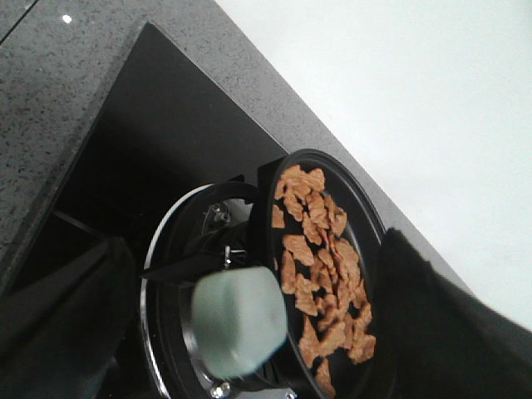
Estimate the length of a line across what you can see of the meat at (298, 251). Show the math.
Physical size: about 2.2 cm
Endpoints: (290, 234), (306, 265)
Size in pixels = sqrt((306 - 290)^2 + (265 - 234)^2) = 35 px
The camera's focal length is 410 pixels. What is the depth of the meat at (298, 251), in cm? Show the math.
Distance from the camera = focal length * physical size / size in pixels = 410 * 2.2 / 35 = 25.8 cm
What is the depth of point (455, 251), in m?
0.733
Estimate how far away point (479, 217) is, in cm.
63.9
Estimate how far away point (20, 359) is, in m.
0.062
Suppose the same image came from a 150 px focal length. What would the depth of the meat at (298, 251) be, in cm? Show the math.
Distance from the camera = focal length * physical size / size in pixels = 150 * 2.2 / 35 = 9.4 cm
